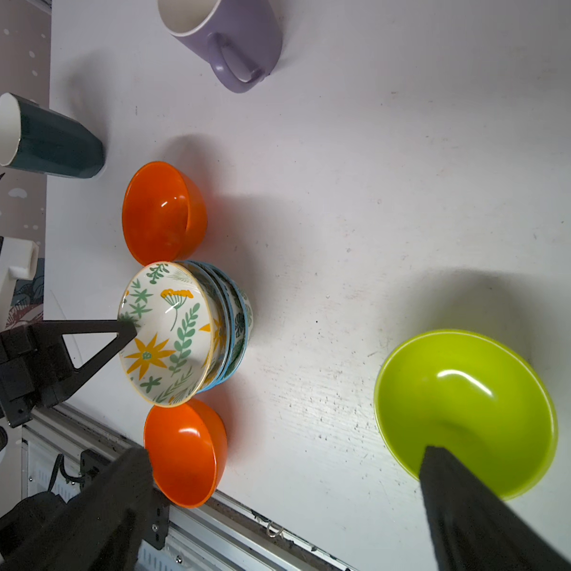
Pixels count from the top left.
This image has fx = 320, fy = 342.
The leaf-printed white bowl at pixel (x=168, y=359) sideways from the fingers: how far? I need it in centimeters.
=> left 11.7 centimeters
How far am I from the lime green bowl at pixel (x=463, y=397), measured at the fingertips? I need it in centimeters.
=> approx. 21.8 centimeters
Please report the distance between the fingertips and the orange bowl at pixel (x=165, y=217). I need it in centimeters.
=> approx. 35.9 centimeters
